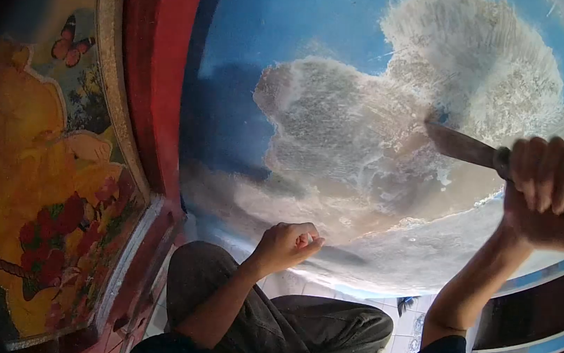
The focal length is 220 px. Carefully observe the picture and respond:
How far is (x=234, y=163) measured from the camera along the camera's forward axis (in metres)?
0.398

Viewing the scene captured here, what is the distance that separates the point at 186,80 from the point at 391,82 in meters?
0.260

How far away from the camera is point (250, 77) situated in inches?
9.13

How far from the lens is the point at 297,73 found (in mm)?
209

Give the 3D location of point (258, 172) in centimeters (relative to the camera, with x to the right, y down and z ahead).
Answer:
(-4.3, -0.6, 39.3)

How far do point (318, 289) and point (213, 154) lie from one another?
91.6 cm

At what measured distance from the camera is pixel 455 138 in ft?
0.496

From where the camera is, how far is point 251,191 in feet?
1.528

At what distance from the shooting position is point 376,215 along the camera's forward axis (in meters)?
0.361

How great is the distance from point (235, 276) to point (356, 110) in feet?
0.971

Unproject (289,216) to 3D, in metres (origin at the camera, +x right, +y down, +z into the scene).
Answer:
(0.016, 0.091, 0.486)

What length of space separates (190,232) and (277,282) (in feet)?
1.507

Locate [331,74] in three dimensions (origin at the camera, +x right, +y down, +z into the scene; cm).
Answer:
(4.8, -10.3, 19.6)

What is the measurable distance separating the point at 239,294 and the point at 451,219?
15.29 inches

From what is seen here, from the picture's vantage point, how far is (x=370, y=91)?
194mm

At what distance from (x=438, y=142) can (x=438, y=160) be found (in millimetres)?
38

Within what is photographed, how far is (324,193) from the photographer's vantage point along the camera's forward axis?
365mm

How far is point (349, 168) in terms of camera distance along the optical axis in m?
0.293
